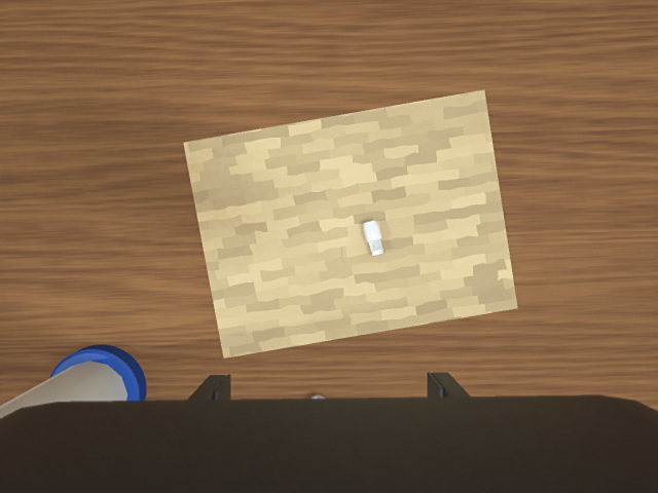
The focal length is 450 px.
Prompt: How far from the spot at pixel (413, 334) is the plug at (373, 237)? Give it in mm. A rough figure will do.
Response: 107

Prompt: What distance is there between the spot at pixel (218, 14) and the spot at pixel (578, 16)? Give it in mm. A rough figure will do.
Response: 348

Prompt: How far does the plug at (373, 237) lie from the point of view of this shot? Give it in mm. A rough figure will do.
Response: 434

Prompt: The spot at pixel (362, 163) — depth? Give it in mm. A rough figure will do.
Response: 444

